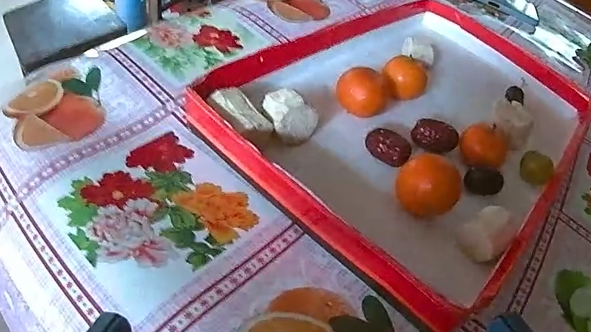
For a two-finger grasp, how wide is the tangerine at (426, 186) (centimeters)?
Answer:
~3.6 cm
